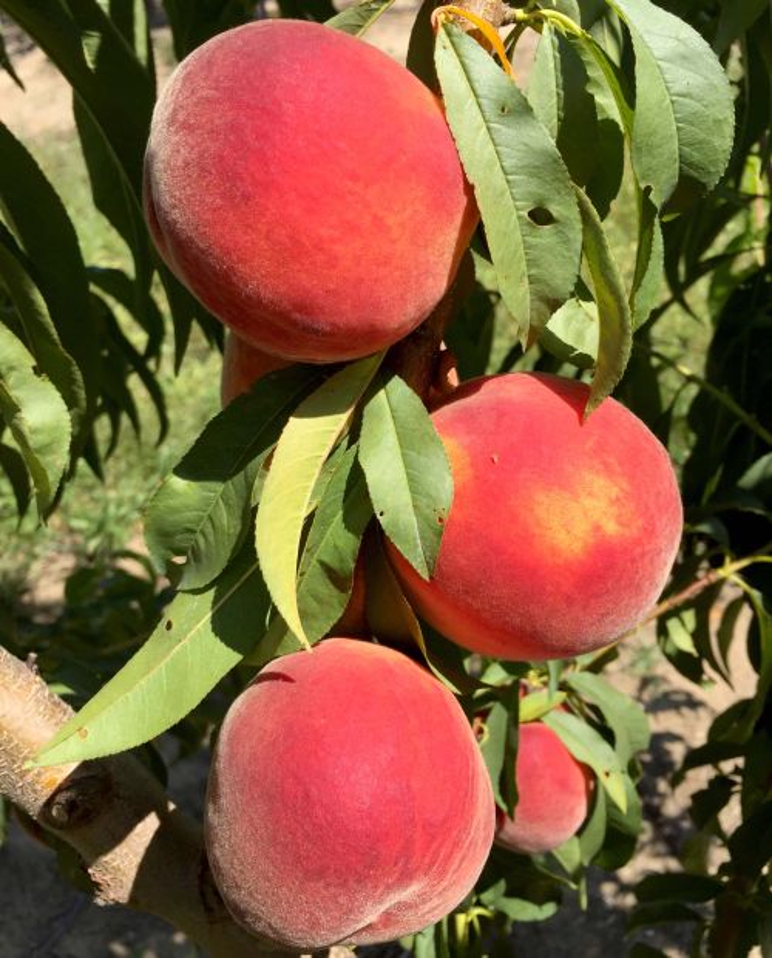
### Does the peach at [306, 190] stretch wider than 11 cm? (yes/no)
no

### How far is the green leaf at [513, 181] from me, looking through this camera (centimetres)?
approx. 40.9 cm

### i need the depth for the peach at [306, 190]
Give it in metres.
approx. 0.396 m

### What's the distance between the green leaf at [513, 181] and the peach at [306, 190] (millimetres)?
approx. 49 mm

